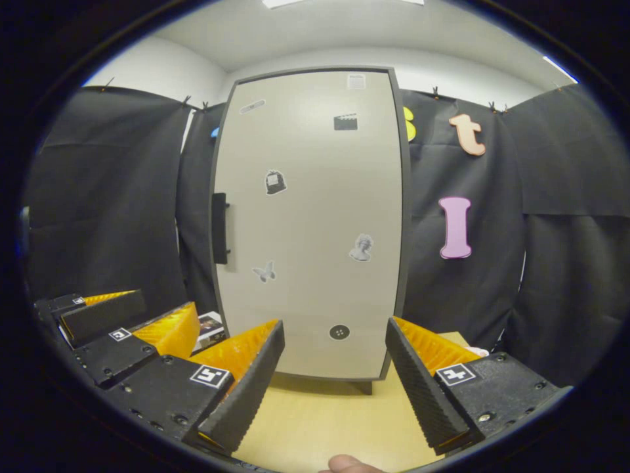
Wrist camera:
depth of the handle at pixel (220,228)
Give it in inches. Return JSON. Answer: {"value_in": 16.0}
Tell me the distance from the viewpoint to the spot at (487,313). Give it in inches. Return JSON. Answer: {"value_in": 28.8}
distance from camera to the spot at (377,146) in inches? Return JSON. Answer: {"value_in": 13.4}
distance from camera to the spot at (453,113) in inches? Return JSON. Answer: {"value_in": 30.1}
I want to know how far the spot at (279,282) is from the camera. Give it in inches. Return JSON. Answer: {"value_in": 15.5}
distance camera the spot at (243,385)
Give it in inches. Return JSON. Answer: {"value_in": 2.8}
